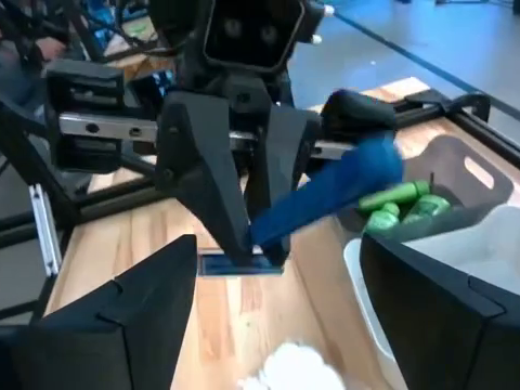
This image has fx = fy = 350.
Estimate the camera's range to the white bin at (506,250).
=> About 38.9 centimeters
I need to center on the white bin at (506,250). Shift left or right?
=> Right
